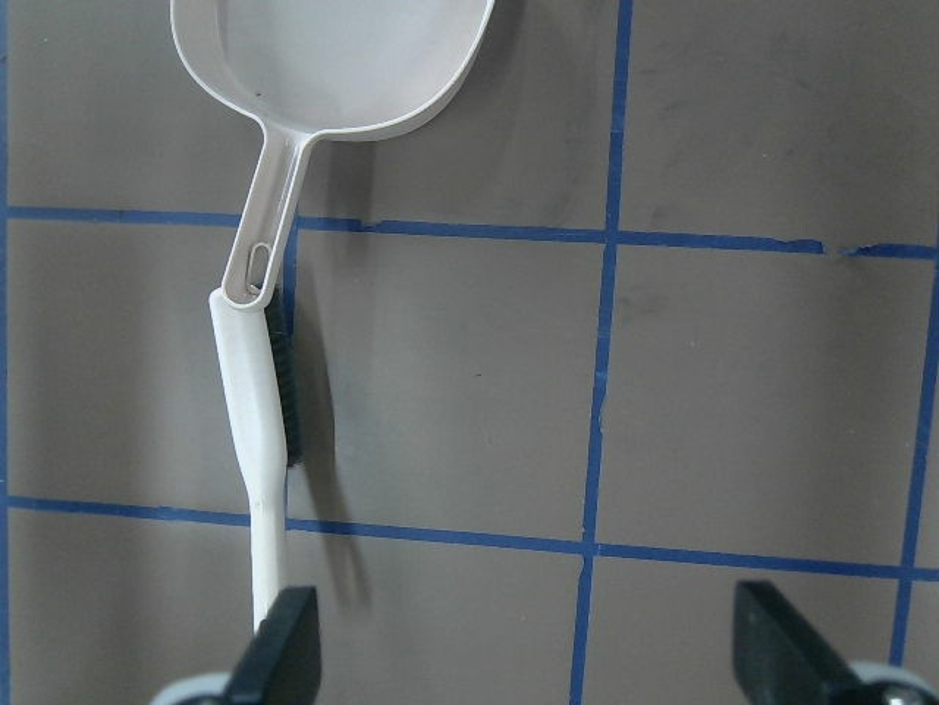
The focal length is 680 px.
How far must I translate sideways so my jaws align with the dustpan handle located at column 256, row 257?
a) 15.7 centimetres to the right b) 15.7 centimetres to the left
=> b
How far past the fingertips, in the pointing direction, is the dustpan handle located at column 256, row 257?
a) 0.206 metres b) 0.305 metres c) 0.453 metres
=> b
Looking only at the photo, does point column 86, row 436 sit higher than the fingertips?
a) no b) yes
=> b
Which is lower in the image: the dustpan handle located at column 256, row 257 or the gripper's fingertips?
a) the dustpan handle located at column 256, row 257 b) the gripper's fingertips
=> b
